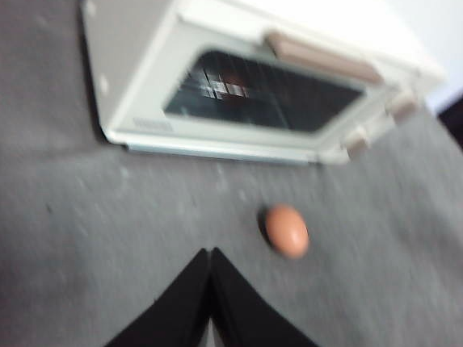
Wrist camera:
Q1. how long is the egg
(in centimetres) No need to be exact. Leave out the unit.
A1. 6

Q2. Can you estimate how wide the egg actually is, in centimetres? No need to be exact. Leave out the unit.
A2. 5

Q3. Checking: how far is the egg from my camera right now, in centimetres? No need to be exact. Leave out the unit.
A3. 41

